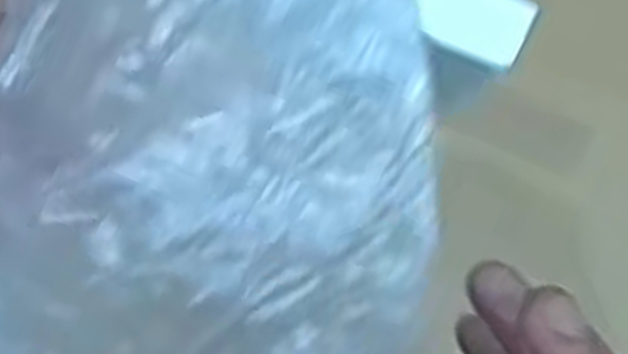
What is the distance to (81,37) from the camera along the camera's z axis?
0.853 feet

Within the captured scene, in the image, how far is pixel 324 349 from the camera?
0.247 metres

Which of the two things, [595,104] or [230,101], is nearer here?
[230,101]

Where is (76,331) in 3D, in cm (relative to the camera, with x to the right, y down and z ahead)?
(-4.6, 3.0, 25.1)

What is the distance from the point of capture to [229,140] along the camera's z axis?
250 mm

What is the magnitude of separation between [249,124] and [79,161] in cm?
3.5

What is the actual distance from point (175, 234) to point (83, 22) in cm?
4.9

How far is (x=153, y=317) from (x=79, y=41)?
0.194 feet

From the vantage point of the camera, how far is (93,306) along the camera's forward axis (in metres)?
0.249

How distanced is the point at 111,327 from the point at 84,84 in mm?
49

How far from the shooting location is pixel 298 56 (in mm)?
249

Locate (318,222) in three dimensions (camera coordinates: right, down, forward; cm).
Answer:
(0.1, 0.9, 24.5)

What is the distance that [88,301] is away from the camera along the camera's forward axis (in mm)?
249

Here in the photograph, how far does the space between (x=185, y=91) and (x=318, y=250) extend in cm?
4.0

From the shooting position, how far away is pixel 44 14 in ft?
0.880

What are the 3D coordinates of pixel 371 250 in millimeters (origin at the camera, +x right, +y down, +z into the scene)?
(11, 14, 245)

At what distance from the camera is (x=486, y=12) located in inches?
14.69

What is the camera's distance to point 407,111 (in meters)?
0.247

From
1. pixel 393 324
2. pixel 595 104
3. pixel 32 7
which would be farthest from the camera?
pixel 595 104

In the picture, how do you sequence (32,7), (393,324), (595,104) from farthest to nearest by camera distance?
(595,104) → (32,7) → (393,324)

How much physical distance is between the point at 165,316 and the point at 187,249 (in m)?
0.013

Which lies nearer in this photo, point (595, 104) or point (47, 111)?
point (47, 111)

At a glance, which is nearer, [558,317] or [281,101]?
[281,101]
